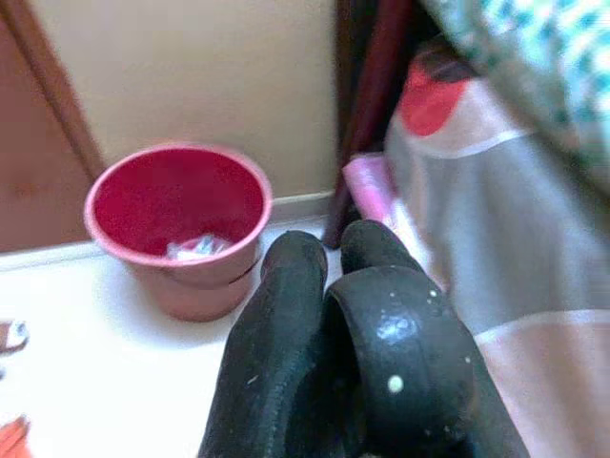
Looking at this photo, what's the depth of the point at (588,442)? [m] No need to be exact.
It's about 0.33 m away.

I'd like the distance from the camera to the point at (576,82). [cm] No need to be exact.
32 cm, roughly.

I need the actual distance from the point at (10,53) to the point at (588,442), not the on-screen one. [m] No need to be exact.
Close to 0.80 m.

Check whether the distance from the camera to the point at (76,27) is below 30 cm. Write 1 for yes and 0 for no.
0

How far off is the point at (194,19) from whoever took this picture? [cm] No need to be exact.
Maybe 54 cm.

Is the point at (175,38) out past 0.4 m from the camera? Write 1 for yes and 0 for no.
1

